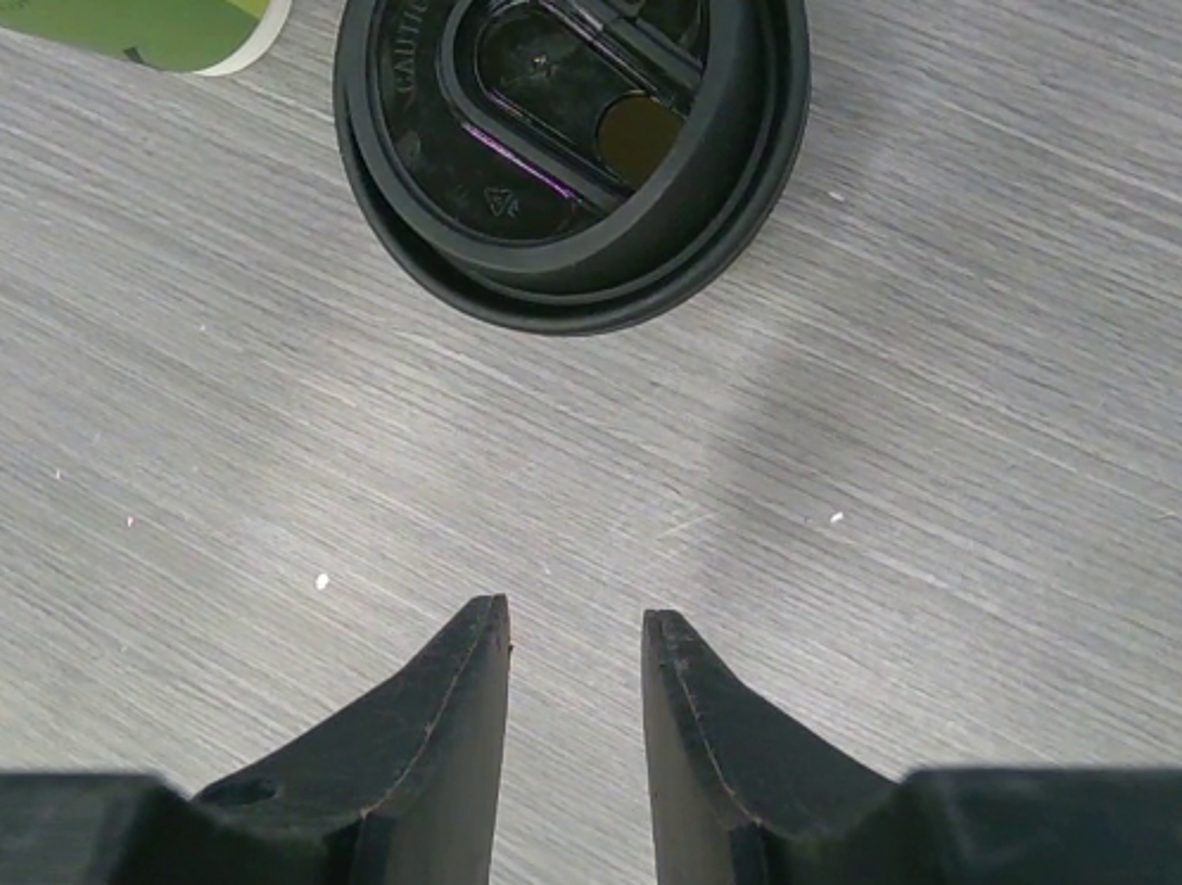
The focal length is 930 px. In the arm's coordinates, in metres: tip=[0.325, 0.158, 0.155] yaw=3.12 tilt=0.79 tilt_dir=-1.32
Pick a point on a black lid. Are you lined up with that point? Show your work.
Black lid: pixel (570, 124)
Going straight down, the gripper lands at: (697, 521)
Offset right in the image ≈ -0.005 m
Offset up in the image ≈ 0.083 m
Image right, in the arm's axes = (cos(yaw), sin(yaw)) = (cos(3.12), sin(3.12)) = (-1.000, 0.022)
Image up, in the arm's axes = (-sin(yaw), cos(yaw)) = (-0.022, -1.000)
Move = offset right × image right + offset up × image up = -0.005 × (-1.000, 0.022) + 0.083 × (-0.022, -1.000) = (0.003, -0.083) m
New position = tip + move = (0.325, 0.158) + (0.003, -0.083) = (0.328, 0.075) m
Length of the move = √(0.003² + (-0.083)²) = 0.083 m
Lined up (within 0.02 m)? 0.083 ≥ 0.02, so no
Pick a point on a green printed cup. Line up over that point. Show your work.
Green printed cup: pixel (169, 8)
Going straight down, the gripper lands at: (697, 521)
Offset right in the image ≈ -0.134 m
Offset up in the image ≈ 0.139 m
Image right, in the arm's axes = (cos(yaw), sin(yaw)) = (cos(3.12), sin(3.12)) = (-1.000, 0.022)
Image up, in the arm's axes = (-sin(yaw), cos(yaw)) = (-0.022, -1.000)
Move = offset right × image right + offset up × image up = -0.134 × (-1.000, 0.022) + 0.139 × (-0.022, -1.000) = (0.131, -0.142) m
New position = tip + move = (0.325, 0.158) + (0.131, -0.142) = (0.456, 0.016) m
Length of the move = √(0.131² + (-0.142)²) = 0.193 m
Lined up before the move (within 0.02 m)? 0.193 ≥ 0.02, so no
